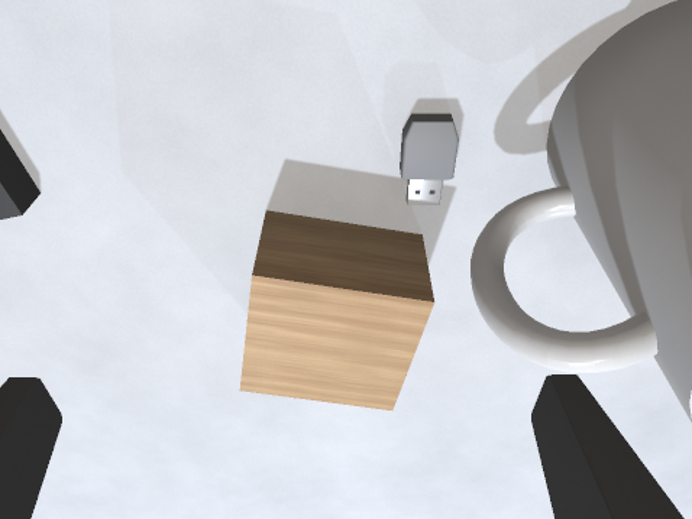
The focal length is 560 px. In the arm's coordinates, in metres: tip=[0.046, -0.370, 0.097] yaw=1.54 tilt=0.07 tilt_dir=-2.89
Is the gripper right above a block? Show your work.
Block: pixel (335, 311)
Spot straight below the gripper: (316, 151)
Offset right in the image ≈ 0.007 m
Offset up in the image ≈ -0.041 m
Image right, in the arm's axes = (cos(yaw), sin(yaw)) = (cos(1.54), sin(1.54)) = (0.031, 1.000)
Image up, in the arm's axes = (-sin(yaw), cos(yaw)) = (-1.000, 0.031)
Move = offset right × image right + offset up × image up = 0.007 × (0.031, 1.000) + (-0.041) × (-1.000, 0.031) = (0.041, 0.006) m
Goal = tip + move = (0.046, -0.370) + (0.041, 0.006) = (0.087, -0.364) m
Length of the move = √(0.041² + 0.006²) = 0.041 m
Lined up (within 0.02 m)? 0.041 ≥ 0.02, so no
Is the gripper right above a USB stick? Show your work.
USB stick: pixel (427, 155)
Spot straight below the gripper: (316, 151)
Offset right in the image ≈ 0.039 m
Offset up in the image ≈ 0.003 m
Image right, in the arm's axes = (cos(yaw), sin(yaw)) = (cos(1.54), sin(1.54)) = (0.031, 1.000)
Image up, in the arm's axes = (-sin(yaw), cos(yaw)) = (-1.000, 0.031)
Move = offset right × image right + offset up × image up = 0.039 × (0.031, 1.000) + 0.003 × (-1.000, 0.031) = (-0.002, 0.039) m
Goal = tip + move = (0.046, -0.370) + (-0.002, 0.039) = (0.044, -0.331) m
Length of the move = √((-0.002)² + 0.039²) = 0.039 m
Lined up (within 0.02 m)? 0.039 ≥ 0.02, so no
